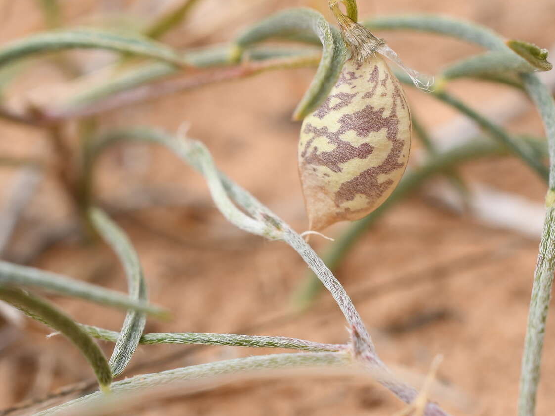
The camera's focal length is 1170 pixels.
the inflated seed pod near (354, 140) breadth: 0.011 metres
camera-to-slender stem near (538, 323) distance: 0.107 metres
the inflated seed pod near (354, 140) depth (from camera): 0.113 metres
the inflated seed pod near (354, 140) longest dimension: 0.019 metres
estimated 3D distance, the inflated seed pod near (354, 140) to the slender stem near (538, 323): 0.025 metres
